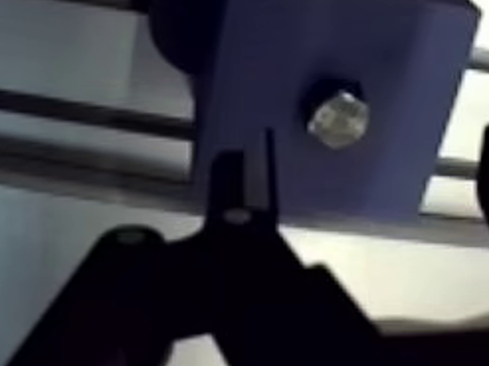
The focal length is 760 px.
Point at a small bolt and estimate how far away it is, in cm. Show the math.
Location: (337, 123)
Opposite edges: (321, 140), (361, 99)
Apparent size = √((361 − 321)² + (140 − 99)²) = 57 px
Physical size ≈ 1.6 cm
Depth = focal length × physical size ÷ apparent size = 760 × 1.6 ÷ 57 = 21.3 cm
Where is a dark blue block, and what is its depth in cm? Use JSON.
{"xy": [299, 14], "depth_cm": 21.1}
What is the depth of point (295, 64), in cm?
21.6
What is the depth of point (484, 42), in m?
0.29
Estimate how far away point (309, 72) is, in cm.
21.7
